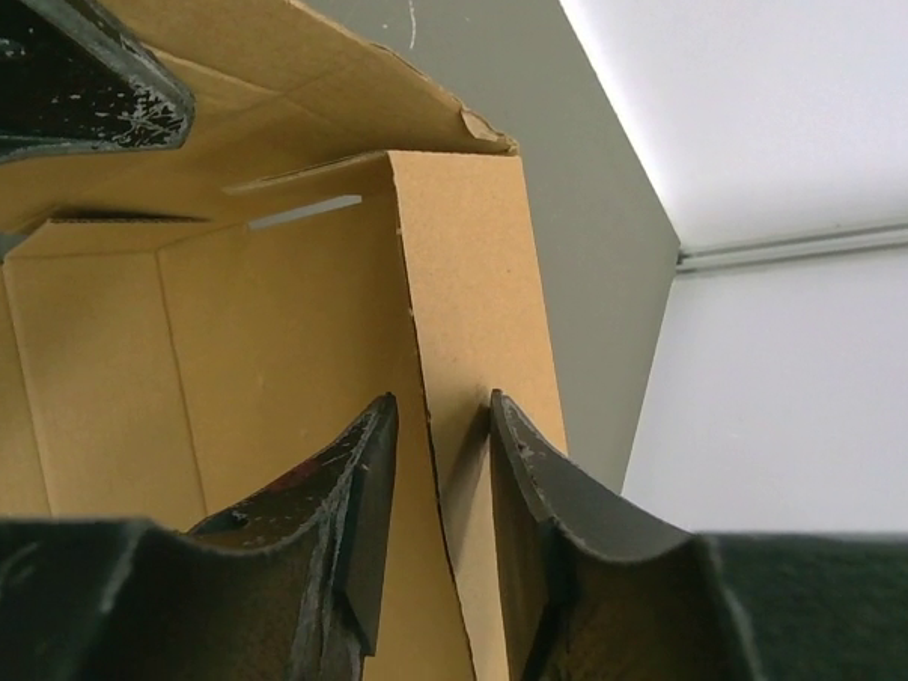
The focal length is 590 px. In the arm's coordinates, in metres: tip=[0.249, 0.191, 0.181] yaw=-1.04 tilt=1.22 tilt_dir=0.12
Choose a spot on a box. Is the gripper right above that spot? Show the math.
Box: pixel (187, 327)
Going straight down, the gripper lands at: (441, 404)
Gap right in the picture ≈ 0.001 m
Gap up in the picture ≈ 0.035 m
Picture right, in the arm's axes = (cos(yaw), sin(yaw)) = (cos(-1.04), sin(-1.04)) = (0.506, -0.862)
Picture up, in the arm's axes = (-sin(yaw), cos(yaw)) = (0.862, 0.506)
Move = gap right × picture right + gap up × picture up = 0.001 × (0.506, -0.862) + 0.035 × (0.862, 0.506) = (0.031, 0.017) m
New position = tip + move = (0.249, 0.191) + (0.031, 0.017) = (0.280, 0.208) m
Length of the move = √(0.031² + 0.017²) = 0.035 m
Lined up (within 0.02 m)? 0.035 ≥ 0.02, so no
